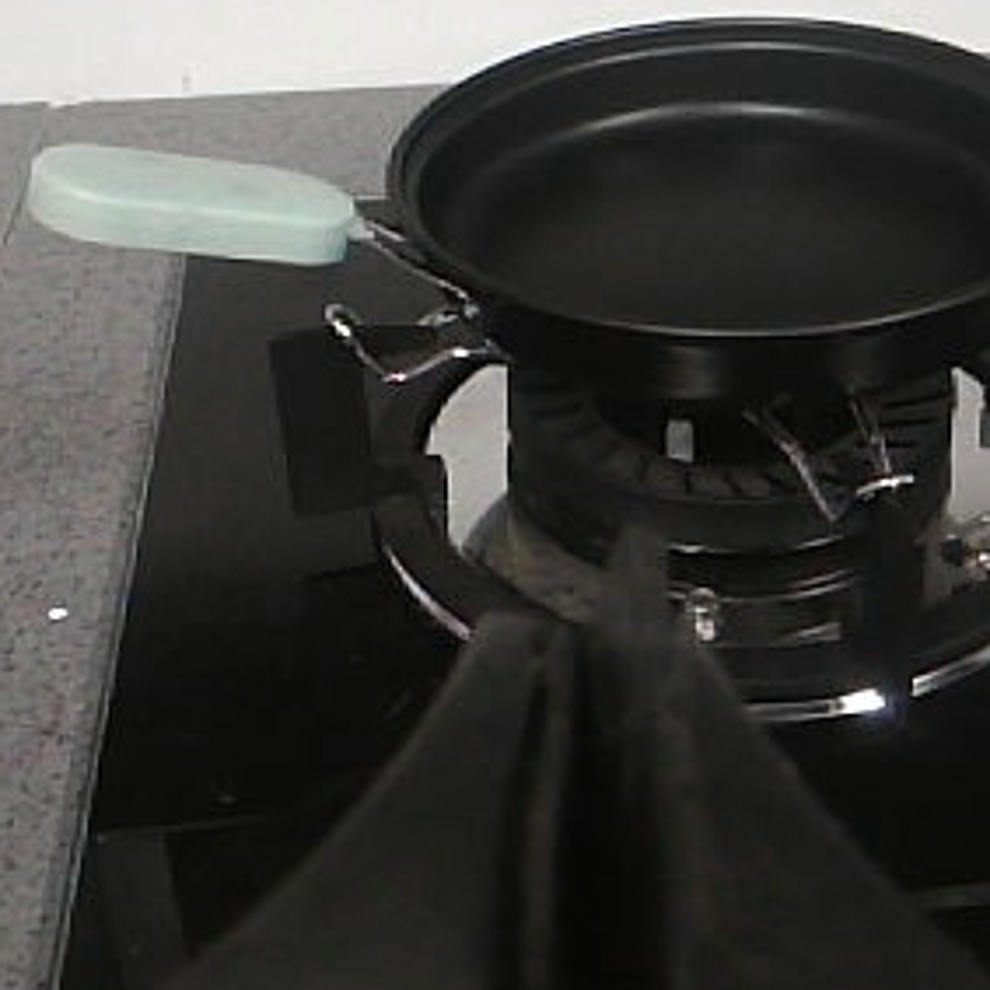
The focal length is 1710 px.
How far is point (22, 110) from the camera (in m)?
0.65
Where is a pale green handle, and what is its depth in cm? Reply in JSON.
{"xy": [117, 197], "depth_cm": 33.3}
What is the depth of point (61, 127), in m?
0.63
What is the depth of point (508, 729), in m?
0.10
